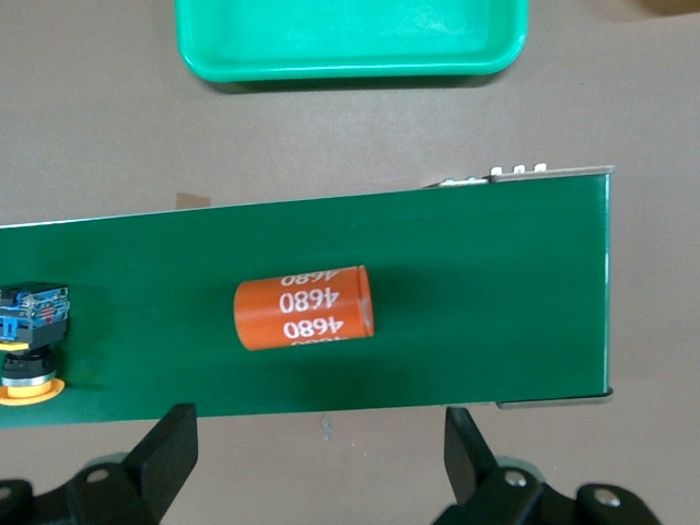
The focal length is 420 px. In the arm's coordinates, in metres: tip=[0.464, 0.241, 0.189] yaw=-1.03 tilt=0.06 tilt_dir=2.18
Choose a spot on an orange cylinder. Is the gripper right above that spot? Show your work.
Orange cylinder: at (317, 306)
Spot straight below the gripper: (352, 307)
Gap right in the image ≈ -0.012 m
Gap up in the image ≈ 0.026 m
Image right, in the arm's axes = (cos(yaw), sin(yaw)) = (cos(-1.03), sin(-1.03)) = (0.515, -0.857)
Image up, in the arm's axes = (-sin(yaw), cos(yaw)) = (0.857, 0.515)
Move = gap right · image right + gap up · image up = -0.012 · (0.515, -0.857) + 0.026 · (0.857, 0.515) = (0.016, 0.024) m
Goal = tip + move = (0.464, 0.241) + (0.016, 0.024) = (0.480, 0.265) m
Length of the move = √(0.016² + 0.024²) = 0.029 m
Lined up (within 0.02 m)? 0.029 ≥ 0.02, so no
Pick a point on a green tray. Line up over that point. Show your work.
Green tray: at (232, 41)
Spot straight below the gripper: (352, 307)
Gap right in the image ≈ -0.090 m
Gap up in the image ≈ 0.215 m
Image right, in the arm's axes = (cos(yaw), sin(yaw)) = (cos(-1.03), sin(-1.03)) = (0.515, -0.857)
Image up, in the arm's axes = (-sin(yaw), cos(yaw)) = (0.857, 0.515)
Move = gap right · image right + gap up · image up = -0.090 · (0.515, -0.857) + 0.215 · (0.857, 0.515) = (0.138, 0.188) m
Goal = tip + move = (0.464, 0.241) + (0.138, 0.188) = (0.602, 0.429) m
Length of the move = √(0.138² + 0.188²) = 0.233 m
Lined up before moving (within 0.02 m)? 0.233 ≥ 0.02, so no
